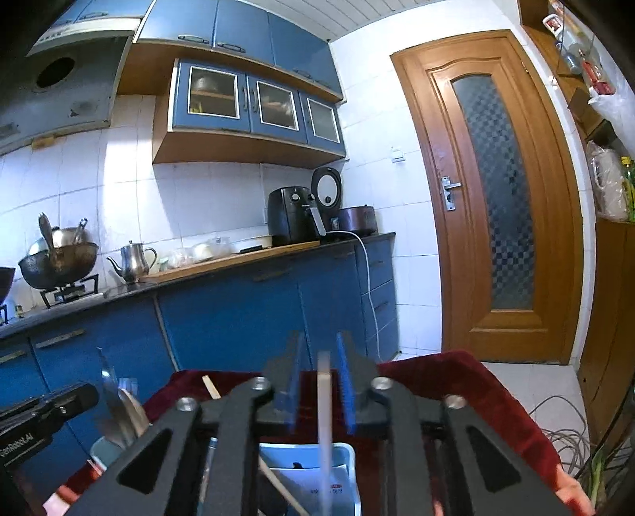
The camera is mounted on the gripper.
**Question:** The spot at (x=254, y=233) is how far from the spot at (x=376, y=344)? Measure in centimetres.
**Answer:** 89.2 centimetres.

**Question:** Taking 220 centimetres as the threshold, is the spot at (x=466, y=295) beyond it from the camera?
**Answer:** No.

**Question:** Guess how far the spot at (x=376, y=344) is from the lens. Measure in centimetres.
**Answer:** 125.1 centimetres.

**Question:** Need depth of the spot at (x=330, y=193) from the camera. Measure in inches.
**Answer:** 56.8 inches.

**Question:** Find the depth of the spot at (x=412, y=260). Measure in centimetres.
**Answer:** 132.3 centimetres.

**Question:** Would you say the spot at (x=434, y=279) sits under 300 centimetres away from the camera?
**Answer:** Yes.

